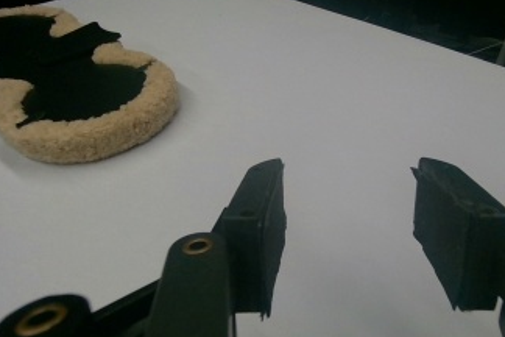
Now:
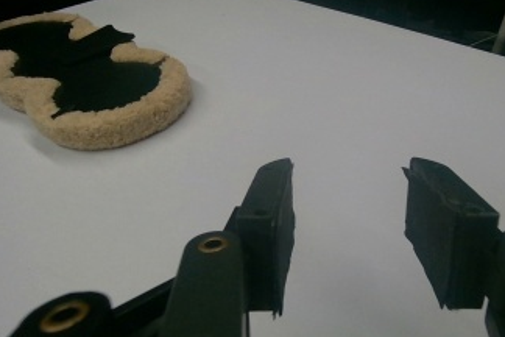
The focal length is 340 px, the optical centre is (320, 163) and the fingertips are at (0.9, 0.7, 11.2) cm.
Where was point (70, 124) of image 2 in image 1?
[37, 135]
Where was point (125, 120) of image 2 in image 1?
[100, 133]
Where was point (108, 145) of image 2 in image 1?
[80, 159]
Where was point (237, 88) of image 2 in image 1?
[229, 96]
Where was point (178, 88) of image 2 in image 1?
[163, 96]
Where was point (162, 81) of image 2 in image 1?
[146, 89]
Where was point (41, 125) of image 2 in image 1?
[4, 135]
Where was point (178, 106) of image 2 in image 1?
[162, 117]
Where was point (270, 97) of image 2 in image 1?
[264, 107]
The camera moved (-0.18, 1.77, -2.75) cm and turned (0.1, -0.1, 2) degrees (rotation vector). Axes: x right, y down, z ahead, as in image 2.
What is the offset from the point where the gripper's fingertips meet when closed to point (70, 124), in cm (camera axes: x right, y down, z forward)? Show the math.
Same point in image 1: (37, 135)
Lens distortion: small
With the camera's turn undone = (37, 135) rotated by (-0.1, 0.1, -2) degrees = (37, 146)
Parallax in x = 37 - 70 = -33 px
Pixels from centre = 37 - 320 = -283 px
Depth = (focal length * move right - pixels from centre * move ahead) / parallax = (340 * (-0.18) - (-283) * (-2.75)) / (-33) = (-61.2 - 778.25) / (-33) = -839.45 / (-33) = 25.4 cm
Right of the camera: about -18.9 cm
Down from the camera: about -3.0 cm
From the fingertips = (right, down, depth) - fingertips = (-18.9, -3.0, 25.4) - (0.9, 0.7, 11.2) = (-19.8, -3.7, 14.2) cm
Between the fingers? no
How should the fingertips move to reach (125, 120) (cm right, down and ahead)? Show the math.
Same point in image 1: (100, 133)
Lens distortion: small
With the camera's turn undone = (100, 133) rotated by (-0.1, 0.1, -2) degrees = (100, 141)
Parallax in x = 100 - 125 = -25 px
Pixels from centre = 100 - 320 = -220 px
Depth = (focal length * move right - pixels from centre * move ahead) / parallax = (340 * (-0.18) - (-220) * (-2.75)) / (-25) = (-61.2 - 605) / (-25) = -666.2 / (-25) = 26.6 cm
Right of the camera = (x - centre x) * depth / focal length = (125 - 320) * 26.6 / 340 = -15.3 cm
Down from the camera = (y - centre y) * depth / focal length = (120 - 163) * 26.6 / 340 = -3.4 cm
From the fingertips = (right, down, depth) - fingertips = (-15.3, -3.4, 26.6) - (0.9, 0.7, 11.2) = (-16.2, -4.1, 15.4) cm
Between the fingers? no
